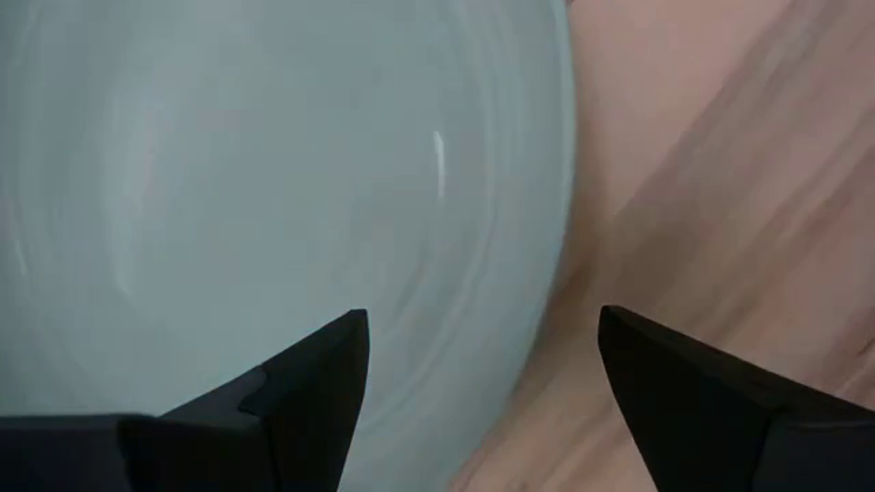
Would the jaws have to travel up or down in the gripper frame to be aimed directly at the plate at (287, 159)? Move up.
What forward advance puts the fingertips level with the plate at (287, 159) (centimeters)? Looks like 5.7cm.
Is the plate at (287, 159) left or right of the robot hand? Pretty sure it's left.
